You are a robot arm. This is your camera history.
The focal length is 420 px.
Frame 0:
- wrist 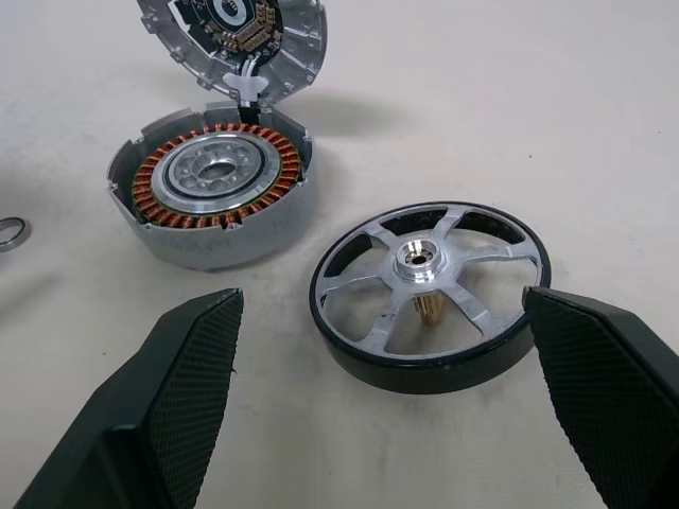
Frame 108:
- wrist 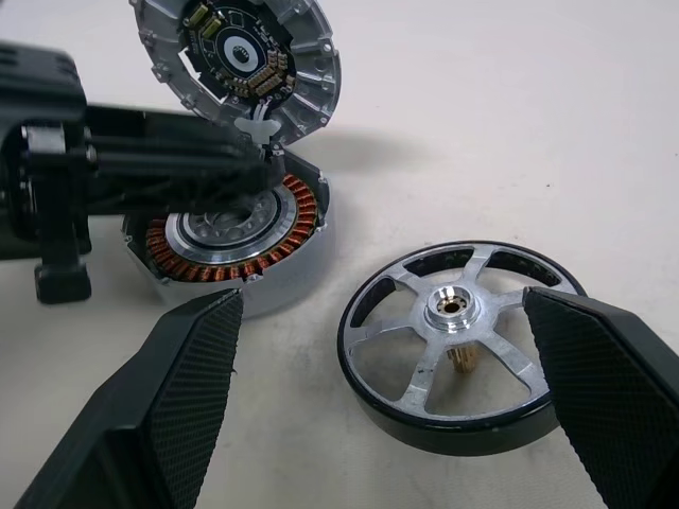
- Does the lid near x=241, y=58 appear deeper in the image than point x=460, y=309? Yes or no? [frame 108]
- Yes.
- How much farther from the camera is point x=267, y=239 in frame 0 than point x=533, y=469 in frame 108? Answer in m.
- 0.048 m.
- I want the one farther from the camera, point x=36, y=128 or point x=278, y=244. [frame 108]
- Point x=278, y=244.
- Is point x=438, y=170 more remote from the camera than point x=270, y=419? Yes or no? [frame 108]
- Yes.
